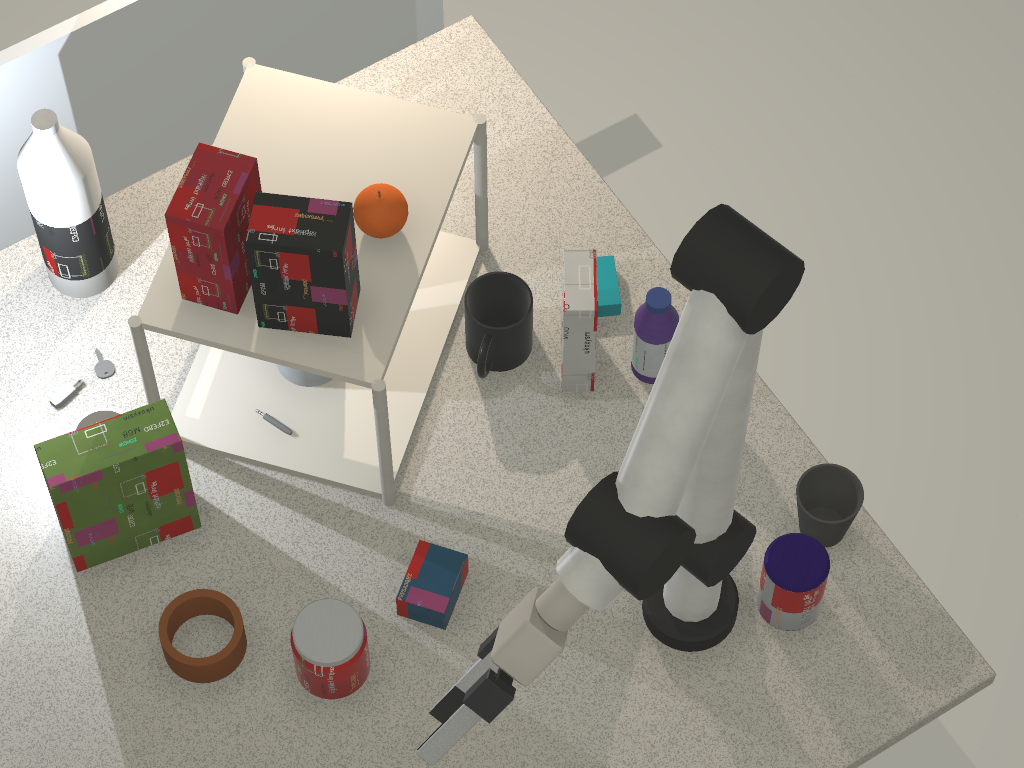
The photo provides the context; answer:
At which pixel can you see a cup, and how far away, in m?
(828, 502), 3.019 m

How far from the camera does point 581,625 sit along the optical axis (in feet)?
9.69

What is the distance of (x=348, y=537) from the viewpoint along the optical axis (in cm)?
301.2

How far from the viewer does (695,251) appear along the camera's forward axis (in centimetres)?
232.1

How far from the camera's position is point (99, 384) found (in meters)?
3.12

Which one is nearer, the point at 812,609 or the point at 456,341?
the point at 812,609

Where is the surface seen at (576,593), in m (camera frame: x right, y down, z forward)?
(0.060, 0.194, 2.391)

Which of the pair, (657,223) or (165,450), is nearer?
(165,450)

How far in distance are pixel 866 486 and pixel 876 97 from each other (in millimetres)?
703

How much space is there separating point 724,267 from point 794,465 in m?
0.79

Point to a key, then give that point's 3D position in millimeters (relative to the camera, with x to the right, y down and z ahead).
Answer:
(103, 367), at (-496, -20, 3125)

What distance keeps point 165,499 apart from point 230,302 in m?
0.26

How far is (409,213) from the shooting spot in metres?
2.92

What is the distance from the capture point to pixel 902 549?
368.3cm

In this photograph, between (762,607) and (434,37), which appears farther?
(434,37)

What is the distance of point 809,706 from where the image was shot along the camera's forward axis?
2.90 meters

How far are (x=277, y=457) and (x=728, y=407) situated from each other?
0.74 m

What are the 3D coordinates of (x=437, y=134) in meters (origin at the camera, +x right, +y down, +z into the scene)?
(-0.086, -0.288, 2.974)

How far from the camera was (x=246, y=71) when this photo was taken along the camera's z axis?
302.0 centimetres
